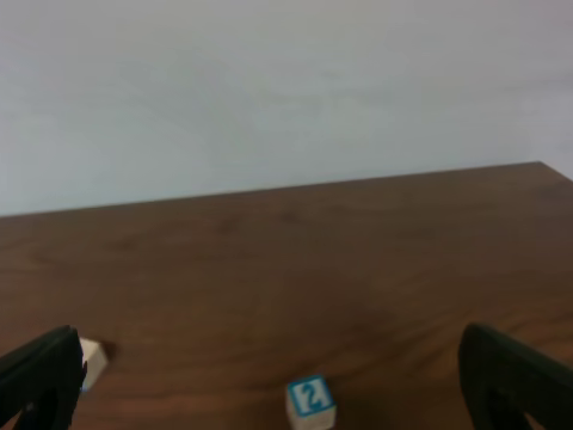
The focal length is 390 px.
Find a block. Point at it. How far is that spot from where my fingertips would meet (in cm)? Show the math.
Where the fingertips would meet: pixel (264, 355), depth ≈ 9.5 cm
Block: pixel (312, 406), depth ≈ 29.0 cm
Ahead = object depth − fingertip depth = 29.0 − 9.5 = 19.5 cm
Right of the fingertips ≈ 3.6 cm
Down from the fingertips ≈ 11.0 cm
Distance = √(ahead² + right² + down²) = √(19.5² + 3.6² + 11.0²) = 22.7 cm
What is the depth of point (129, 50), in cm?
48.3
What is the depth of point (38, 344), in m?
0.084
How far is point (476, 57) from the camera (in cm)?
54.0
